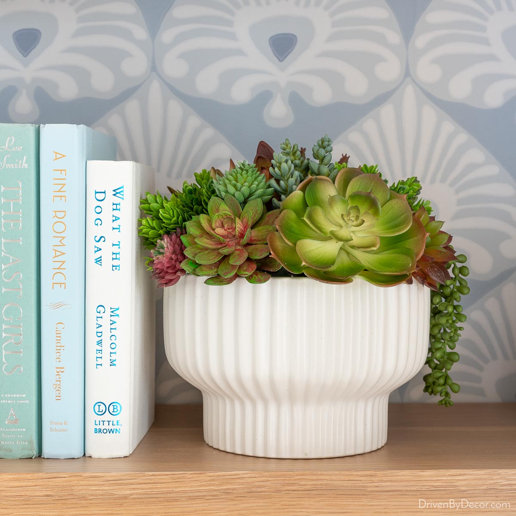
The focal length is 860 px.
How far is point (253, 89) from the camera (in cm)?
81.7
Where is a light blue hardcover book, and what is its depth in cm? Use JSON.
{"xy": [65, 281], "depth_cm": 63.6}
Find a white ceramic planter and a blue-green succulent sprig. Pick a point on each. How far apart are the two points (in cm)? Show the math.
White ceramic planter: at (296, 361), depth ≈ 61.0 cm
Blue-green succulent sprig: at (283, 178), depth ≈ 62.8 cm
Gap across the image ≈ 13.2 cm
Depth gap = 62.8 − 61.0 = 1.8 cm
Straight-line distance = √(gap across the image² + depth gap²) = √(13.2² + 1.8²) = 13.3 cm
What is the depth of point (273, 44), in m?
0.817
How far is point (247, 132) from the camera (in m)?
0.818
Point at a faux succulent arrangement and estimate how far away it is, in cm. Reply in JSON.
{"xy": [312, 235], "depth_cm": 59.6}
